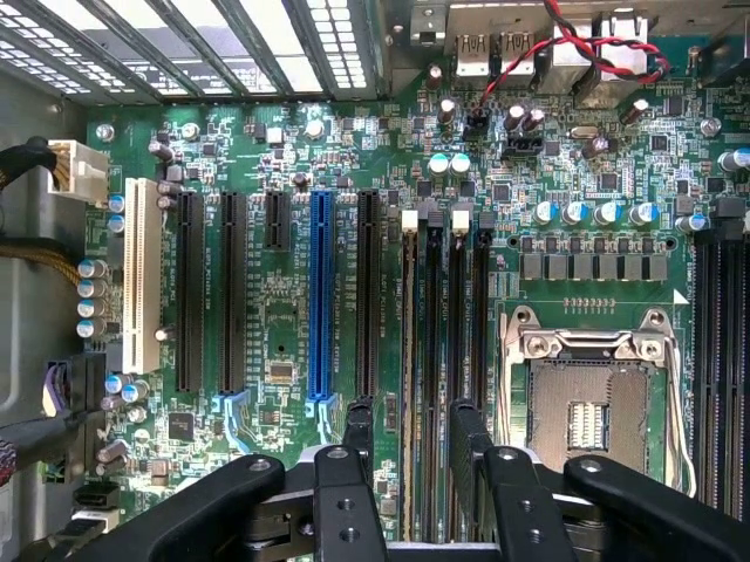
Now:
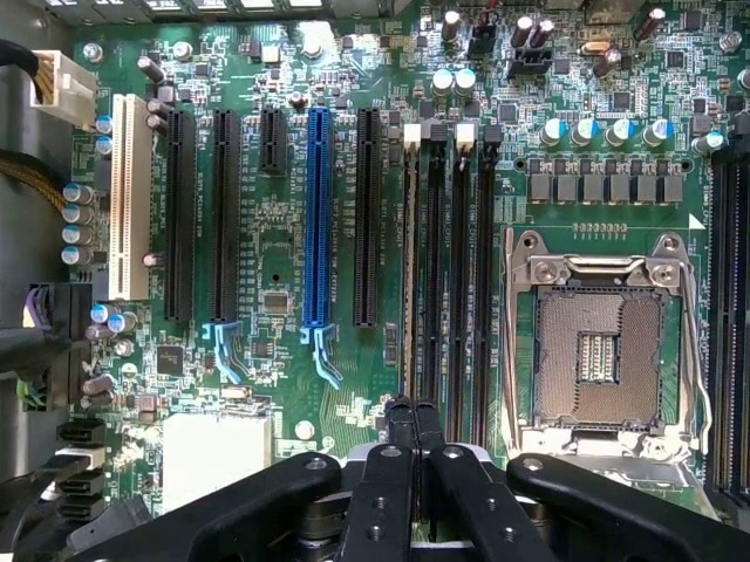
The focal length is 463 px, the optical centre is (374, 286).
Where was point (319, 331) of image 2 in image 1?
[323, 406]
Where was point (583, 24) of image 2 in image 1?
[572, 108]
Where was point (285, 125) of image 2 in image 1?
[289, 205]
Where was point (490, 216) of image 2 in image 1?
[485, 292]
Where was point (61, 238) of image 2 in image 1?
[76, 312]
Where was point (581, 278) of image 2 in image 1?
[572, 351]
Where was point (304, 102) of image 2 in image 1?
[306, 181]
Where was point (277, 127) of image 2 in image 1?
[281, 208]
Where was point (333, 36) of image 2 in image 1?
[334, 118]
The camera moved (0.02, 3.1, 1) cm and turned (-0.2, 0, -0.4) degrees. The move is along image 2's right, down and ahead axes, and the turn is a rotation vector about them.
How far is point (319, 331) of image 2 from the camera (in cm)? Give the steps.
Same point in image 1: (323, 406)
Lens distortion: small
Without the rotation = (323, 406) rotated by (0.2, 0, 0.4) degrees = (322, 404)
Parallax in y = 404 - 331 = 73 px
Pixels from centre = 404 - 286 = 118 px
Depth = (focal length * move down - pixels from centre * move ahead) / parallax = (463 * 3.1 - 118 * 1) / 73 = (1435.3 - 118) / 73 = 1317.3 / 73 = 18.0 cm
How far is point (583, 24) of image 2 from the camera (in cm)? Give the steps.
Same point in image 1: (572, 108)
Lens distortion: small
Without the rotation = (572, 108) rotated by (0.2, 0, 0.4) degrees = (574, 108)
Parallax in y = 108 - 24 = 84 px
Pixels from centre = 108 - 286 = -178 px
Depth = (focal length * move down - pixels from centre * move ahead) / parallax = (463 * 3.1 - (-178) * 1) / 84 = (1435.3 - (-178)) / 84 = 1613.3 / 84 = 19.2 cm
